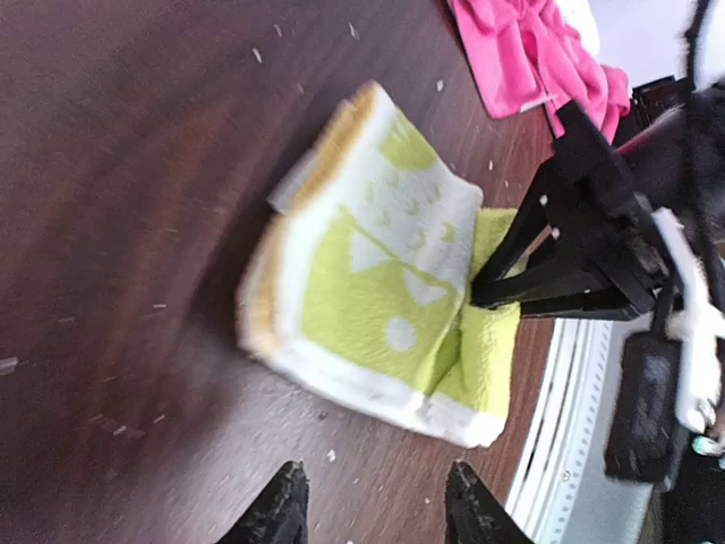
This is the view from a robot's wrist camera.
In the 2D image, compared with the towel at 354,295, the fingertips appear lower.
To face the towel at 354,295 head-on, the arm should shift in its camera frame up.
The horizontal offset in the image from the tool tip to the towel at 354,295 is 0.01 m left.
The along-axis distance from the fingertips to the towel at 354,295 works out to 0.07 m.
